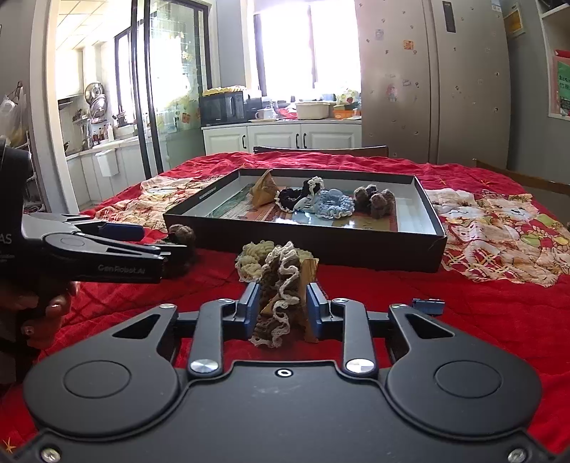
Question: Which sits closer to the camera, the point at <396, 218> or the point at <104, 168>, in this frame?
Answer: The point at <396, 218>

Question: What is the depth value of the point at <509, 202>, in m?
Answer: 0.36 meters

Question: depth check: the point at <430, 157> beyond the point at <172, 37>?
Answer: No

